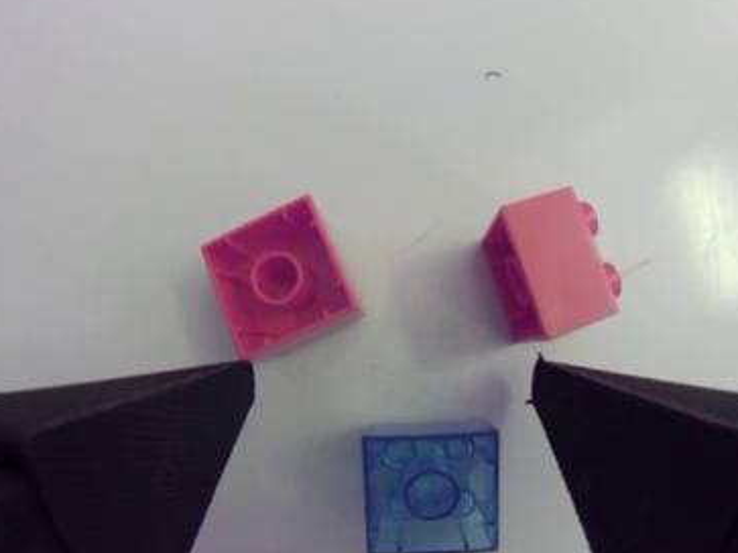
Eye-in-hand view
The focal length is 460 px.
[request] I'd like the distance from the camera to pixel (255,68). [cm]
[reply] 14.6 centimeters.
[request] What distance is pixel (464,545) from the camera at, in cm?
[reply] 9.5 centimeters.
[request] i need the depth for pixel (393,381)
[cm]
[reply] 12.5 centimeters.
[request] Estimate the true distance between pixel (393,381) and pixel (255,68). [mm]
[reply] 113 millimeters.
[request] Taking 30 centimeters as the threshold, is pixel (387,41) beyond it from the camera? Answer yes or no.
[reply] No.
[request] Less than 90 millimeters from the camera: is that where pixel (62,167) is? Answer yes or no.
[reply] No.
